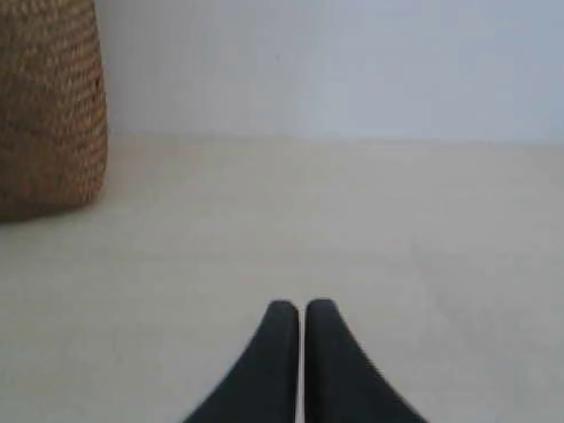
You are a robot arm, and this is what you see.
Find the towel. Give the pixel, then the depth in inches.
Not found.

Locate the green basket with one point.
Not in frame.

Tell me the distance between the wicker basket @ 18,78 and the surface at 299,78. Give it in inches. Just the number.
11.8

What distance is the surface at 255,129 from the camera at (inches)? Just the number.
26.8

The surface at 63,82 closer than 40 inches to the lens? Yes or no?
Yes.

